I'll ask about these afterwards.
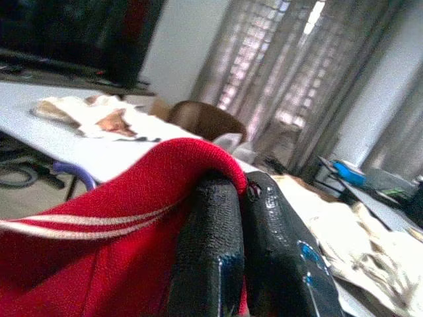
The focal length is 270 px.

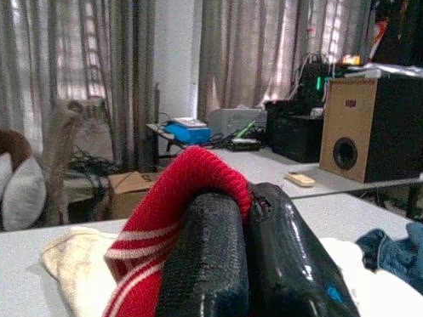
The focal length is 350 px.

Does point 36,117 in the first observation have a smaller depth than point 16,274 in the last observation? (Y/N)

N

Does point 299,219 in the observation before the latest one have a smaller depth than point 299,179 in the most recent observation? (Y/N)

Y

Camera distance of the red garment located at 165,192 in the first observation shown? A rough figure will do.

3 inches

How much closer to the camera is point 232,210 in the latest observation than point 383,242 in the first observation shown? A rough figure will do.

24 inches

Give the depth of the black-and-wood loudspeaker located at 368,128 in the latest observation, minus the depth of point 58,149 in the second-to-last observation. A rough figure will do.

19 inches

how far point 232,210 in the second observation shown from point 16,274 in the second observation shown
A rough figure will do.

24 inches

